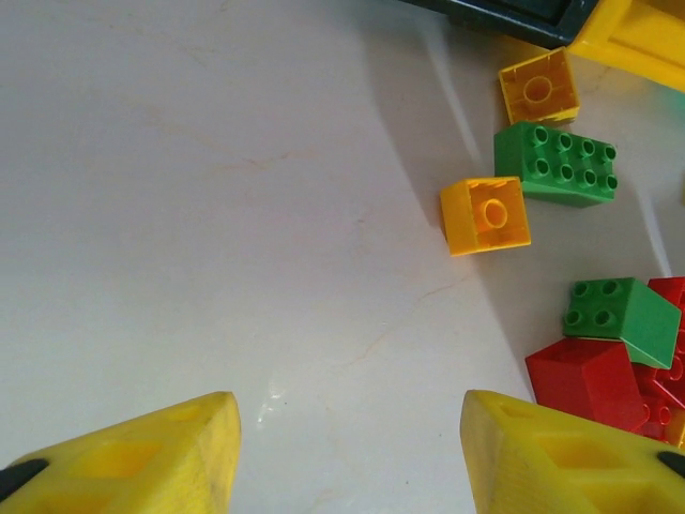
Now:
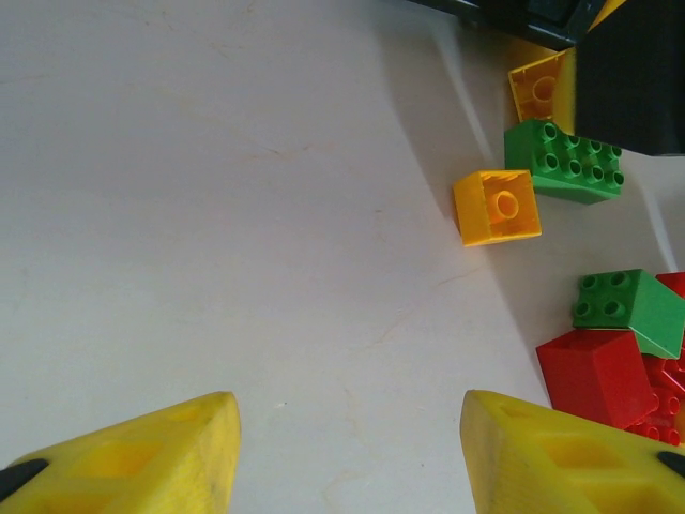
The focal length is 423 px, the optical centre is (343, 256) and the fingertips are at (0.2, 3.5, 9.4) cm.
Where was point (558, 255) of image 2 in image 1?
[548, 262]
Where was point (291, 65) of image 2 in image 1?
[268, 69]
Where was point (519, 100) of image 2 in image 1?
[510, 100]
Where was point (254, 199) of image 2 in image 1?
[229, 212]
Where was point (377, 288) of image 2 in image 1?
[360, 301]
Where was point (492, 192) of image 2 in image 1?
[480, 200]
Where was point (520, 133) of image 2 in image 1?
[510, 136]
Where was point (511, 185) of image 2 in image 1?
[499, 193]
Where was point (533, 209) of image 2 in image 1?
[522, 217]
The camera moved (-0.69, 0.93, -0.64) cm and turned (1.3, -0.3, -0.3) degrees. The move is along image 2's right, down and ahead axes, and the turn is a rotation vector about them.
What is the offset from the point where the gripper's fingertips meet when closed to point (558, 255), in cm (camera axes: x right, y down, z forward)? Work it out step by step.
Same point in image 1: (548, 262)
Lens distortion: small
With the camera's turn undone = (548, 262) rotated by (-1.3, 0.3, 0.3) degrees = (551, 273)
Shift in y = 273 - 255 = 18 px
Pixels from centre = 273 - 256 = 17 px
Depth = (focal length * move down - pixels from centre * move ahead) / shift = (423 * 0.93 - 17 * (-0.64)) / 18 = (393.39 - (-10.88)) / 18 = 404.27 / 18 = 22.5 cm
Right of the camera = (x - centre x) * depth / focal length = (558 - 343) * 22.5 / 423 = 11.4 cm
Down from the camera = (y - centre y) * depth / focal length = (255 - 256) * 22.5 / 423 = -0.1 cm
Offset = (right, down, depth) - fingertips = (11.4, -0.1, 22.5) - (0.2, 3.5, 9.4) = (11.2, -3.6, 13.1) cm
If I closed now, would that point be between the fingertips? no
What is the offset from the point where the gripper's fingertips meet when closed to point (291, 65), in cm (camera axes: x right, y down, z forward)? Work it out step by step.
Same point in image 1: (268, 69)
Lens distortion: small
With the camera's turn undone = (268, 69) rotated by (-1.3, 0.3, 0.3) degrees = (272, 80)
Shift in x = 272 - 291 = -19 px
Pixels from centre = 272 - 343 = -71 px
Depth = (focal length * move right - pixels from centre * move ahead) / shift = (423 * (-0.69) - (-71) * (-0.64)) / (-19) = (-291.87 - 45.44) / (-19) = -337.31 / (-19) = 17.8 cm
Right of the camera = (x - centre x) * depth / focal length = (291 - 343) * 17.8 / 423 = -2.2 cm
Down from the camera = (y - centre y) * depth / focal length = (65 - 256) * 17.8 / 423 = -8.0 cm
Offset = (right, down, depth) - fingertips = (-2.2, -8.0, 17.8) - (0.2, 3.5, 9.4) = (-2.4, -11.5, 8.4) cm
If I closed now, would that point be between the fingertips? no
